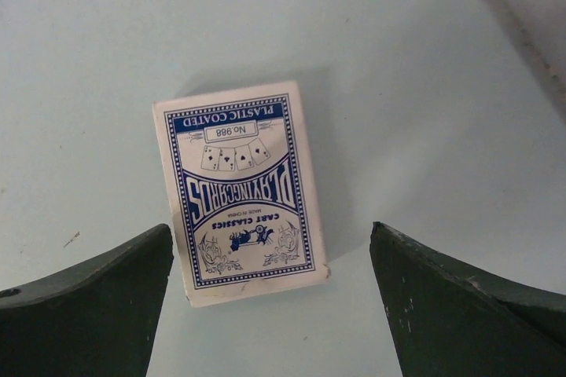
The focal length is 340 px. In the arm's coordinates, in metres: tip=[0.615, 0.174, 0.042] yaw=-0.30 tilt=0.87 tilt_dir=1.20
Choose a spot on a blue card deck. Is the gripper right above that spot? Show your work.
Blue card deck: at (238, 188)
Where the gripper would land: (269, 227)
Offset right in the picture ≈ -0.014 m
Offset up in the picture ≈ 0.018 m
Picture right, in the arm's axes = (cos(yaw), sin(yaw)) = (cos(-0.30), sin(-0.30)) = (0.955, -0.296)
Picture up, in the arm's axes = (-sin(yaw), cos(yaw)) = (0.296, 0.955)
Move = offset right × picture right + offset up × picture up = -0.014 × (0.955, -0.296) + 0.018 × (0.296, 0.955) = (-0.008, 0.021) m
Goal = tip + move = (0.615, 0.174) + (-0.008, 0.021) = (0.607, 0.195) m
Distance to move = √((-0.008)² + 0.021²) = 0.022 m
Lined up (within 0.02 m)? 0.022 ≥ 0.02, so no
